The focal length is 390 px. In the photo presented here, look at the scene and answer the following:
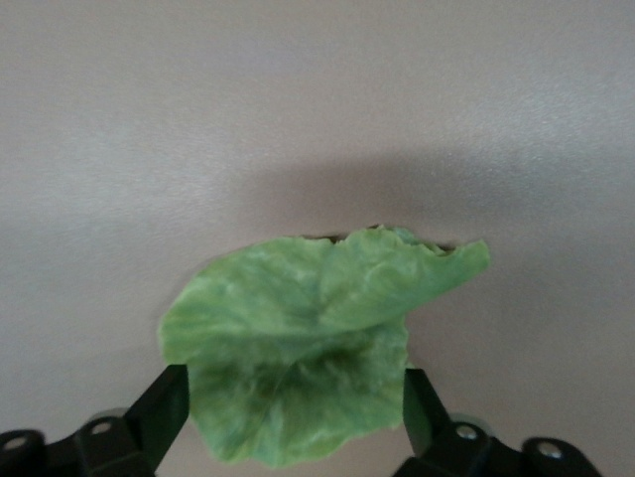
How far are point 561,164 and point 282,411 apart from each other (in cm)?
16.7

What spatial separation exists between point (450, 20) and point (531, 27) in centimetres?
3.5

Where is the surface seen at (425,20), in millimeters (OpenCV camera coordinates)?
(45, -95, 163)

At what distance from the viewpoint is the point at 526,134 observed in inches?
6.71

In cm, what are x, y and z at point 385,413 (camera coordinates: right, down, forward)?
(3.0, 7.8, 17.5)

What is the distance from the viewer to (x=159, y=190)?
169mm

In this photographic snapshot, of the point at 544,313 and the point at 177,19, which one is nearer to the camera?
the point at 177,19

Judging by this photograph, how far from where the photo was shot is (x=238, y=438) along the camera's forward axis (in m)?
0.168

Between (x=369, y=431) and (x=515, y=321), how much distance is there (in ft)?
0.282

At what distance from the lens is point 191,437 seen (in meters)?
0.185

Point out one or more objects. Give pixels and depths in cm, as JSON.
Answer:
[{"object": "leaf", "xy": [307, 348], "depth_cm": 17.1}]

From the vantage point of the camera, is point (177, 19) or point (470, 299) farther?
point (470, 299)

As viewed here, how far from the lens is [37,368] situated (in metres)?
0.178

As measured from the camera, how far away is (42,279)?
0.173 meters

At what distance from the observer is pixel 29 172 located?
0.545 feet

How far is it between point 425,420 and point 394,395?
0.058 metres

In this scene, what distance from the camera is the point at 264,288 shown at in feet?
0.538
